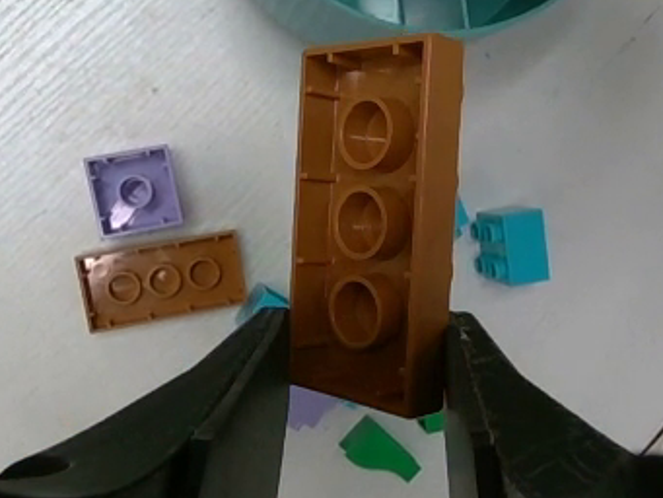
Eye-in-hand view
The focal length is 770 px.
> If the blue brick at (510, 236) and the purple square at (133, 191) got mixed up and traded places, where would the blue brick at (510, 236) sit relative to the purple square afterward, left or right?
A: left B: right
A
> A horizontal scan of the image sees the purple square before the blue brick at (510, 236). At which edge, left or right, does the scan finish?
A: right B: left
A
